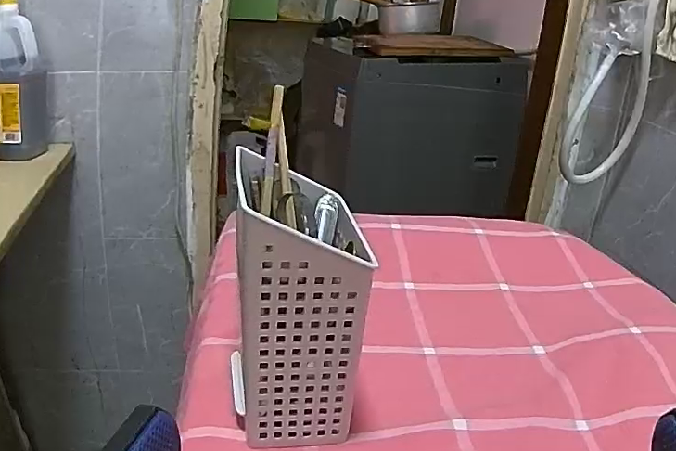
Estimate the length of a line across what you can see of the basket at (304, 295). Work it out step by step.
True size ~ 7.3 cm
Edges: (241, 297), (369, 293)
Apparent size = sqrt((369 - 241)**2 + (297 - 293)**2) = 128 px
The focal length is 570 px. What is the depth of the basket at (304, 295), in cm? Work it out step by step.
Distance from the camera = focal length * true size / apparent size = 570 * 7.3 / 128 = 32.5 cm
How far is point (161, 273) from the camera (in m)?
0.993
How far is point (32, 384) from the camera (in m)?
0.972
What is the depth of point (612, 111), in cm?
112.7
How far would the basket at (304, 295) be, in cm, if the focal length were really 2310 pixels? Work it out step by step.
Distance from the camera = focal length * true size / apparent size = 2310 * 7.3 / 128 = 131.7 cm
